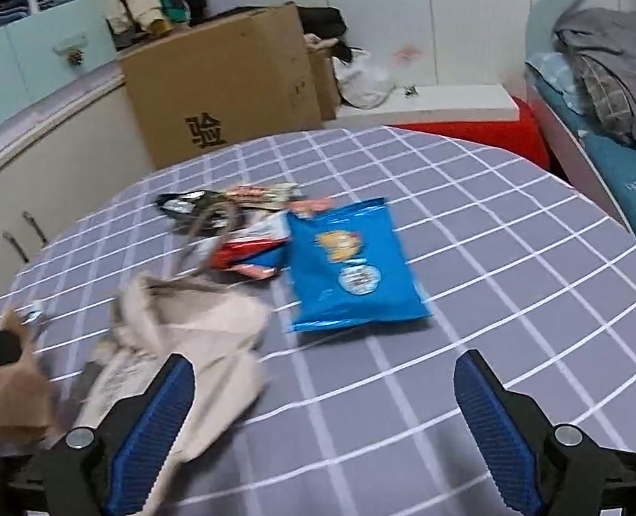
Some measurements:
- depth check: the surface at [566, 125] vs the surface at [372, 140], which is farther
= surface at [566, 125]
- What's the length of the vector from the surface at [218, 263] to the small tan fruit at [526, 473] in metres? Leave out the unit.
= no small tan fruit in this image
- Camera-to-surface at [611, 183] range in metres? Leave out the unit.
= 0.718
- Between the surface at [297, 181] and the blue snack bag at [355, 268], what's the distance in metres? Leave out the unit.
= 0.161
